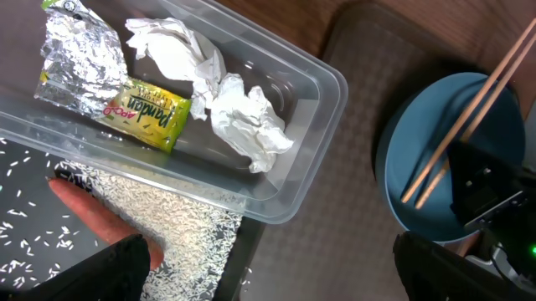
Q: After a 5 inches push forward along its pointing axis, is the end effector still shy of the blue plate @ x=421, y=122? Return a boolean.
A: True
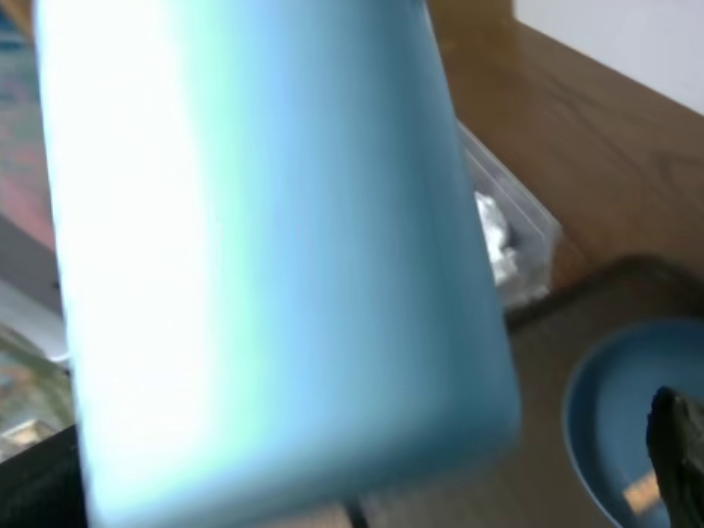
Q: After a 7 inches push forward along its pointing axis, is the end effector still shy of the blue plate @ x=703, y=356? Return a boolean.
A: True
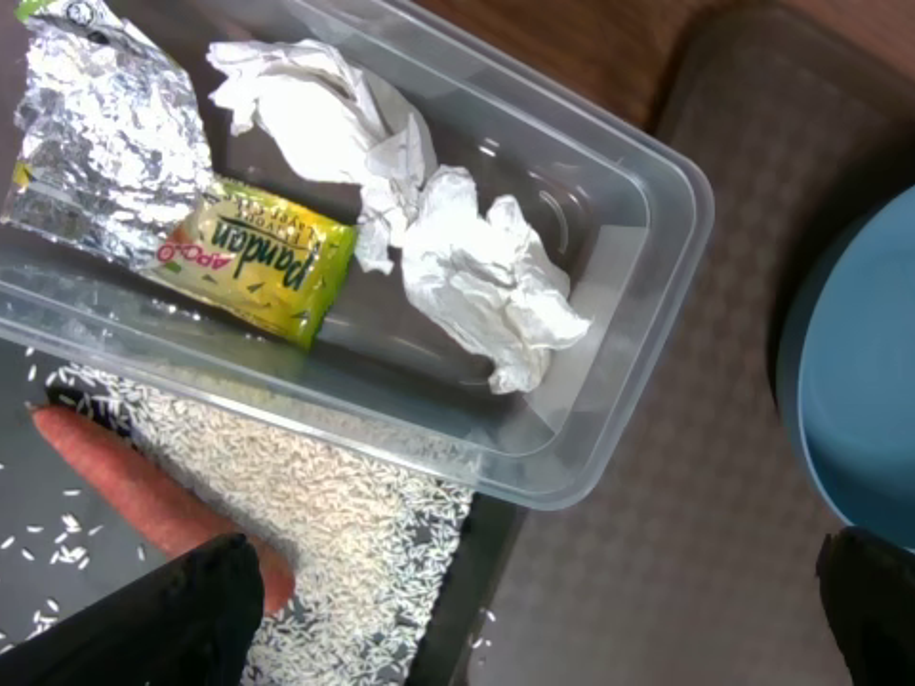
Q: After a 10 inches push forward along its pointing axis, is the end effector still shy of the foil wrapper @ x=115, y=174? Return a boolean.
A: False
